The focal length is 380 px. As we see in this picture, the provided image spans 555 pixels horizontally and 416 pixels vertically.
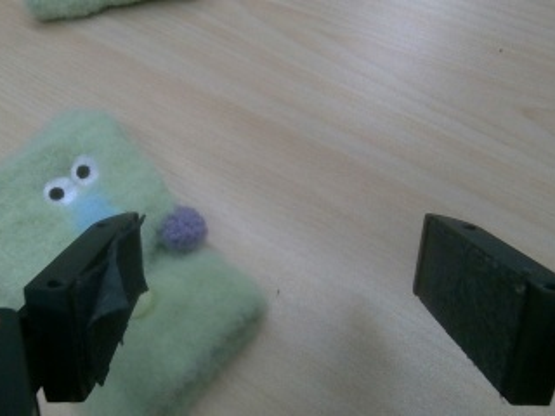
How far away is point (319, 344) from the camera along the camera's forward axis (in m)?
0.122

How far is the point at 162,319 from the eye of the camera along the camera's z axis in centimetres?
11.8

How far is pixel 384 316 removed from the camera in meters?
0.127

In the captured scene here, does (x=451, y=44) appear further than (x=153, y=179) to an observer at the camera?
Yes

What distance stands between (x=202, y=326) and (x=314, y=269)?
0.141 feet

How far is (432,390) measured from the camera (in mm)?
118

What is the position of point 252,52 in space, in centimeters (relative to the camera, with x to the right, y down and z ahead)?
(-1.2, -7.4, 18.0)

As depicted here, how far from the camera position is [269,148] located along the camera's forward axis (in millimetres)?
155

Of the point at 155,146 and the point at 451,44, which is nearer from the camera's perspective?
the point at 155,146

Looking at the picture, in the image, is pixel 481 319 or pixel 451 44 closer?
pixel 481 319

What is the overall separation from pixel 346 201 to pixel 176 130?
0.251ft

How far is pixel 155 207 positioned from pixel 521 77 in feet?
0.556

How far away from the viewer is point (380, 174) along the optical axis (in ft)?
0.498

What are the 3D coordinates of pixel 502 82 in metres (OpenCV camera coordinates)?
(0.099, -0.056, 0.176)

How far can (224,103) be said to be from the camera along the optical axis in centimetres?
16.5

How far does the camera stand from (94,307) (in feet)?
0.214

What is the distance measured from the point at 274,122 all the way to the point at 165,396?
0.364 feet
